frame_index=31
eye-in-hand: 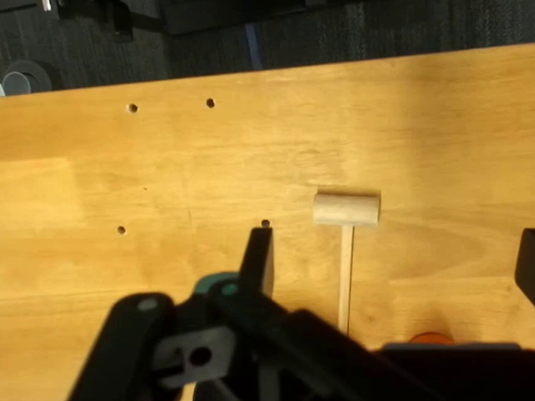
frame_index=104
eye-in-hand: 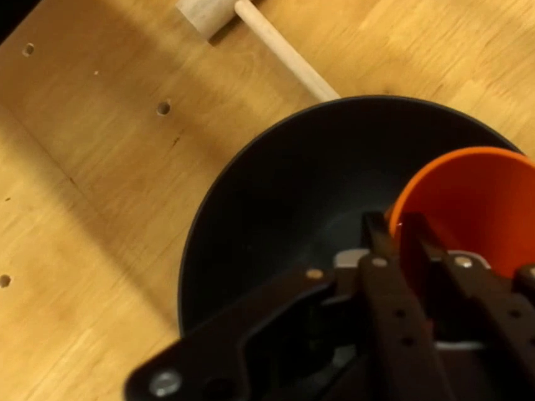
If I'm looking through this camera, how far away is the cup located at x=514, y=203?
The cup located at x=514, y=203 is at a depth of 17 cm.

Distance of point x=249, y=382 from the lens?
Relative to the camera, point x=249, y=382 sits at a depth of 9 cm.

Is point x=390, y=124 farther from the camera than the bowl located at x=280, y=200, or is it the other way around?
Comparing point x=390, y=124 with the bowl located at x=280, y=200, the object at greater depth is the bowl located at x=280, y=200.

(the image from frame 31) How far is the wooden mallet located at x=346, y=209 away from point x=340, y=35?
Measured point to point, the wooden mallet located at x=346, y=209 and point x=340, y=35 are 89 cm apart.

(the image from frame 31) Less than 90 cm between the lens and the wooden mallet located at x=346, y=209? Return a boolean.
True

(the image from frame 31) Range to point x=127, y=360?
In camera coordinates, point x=127, y=360 has a depth of 9 cm.

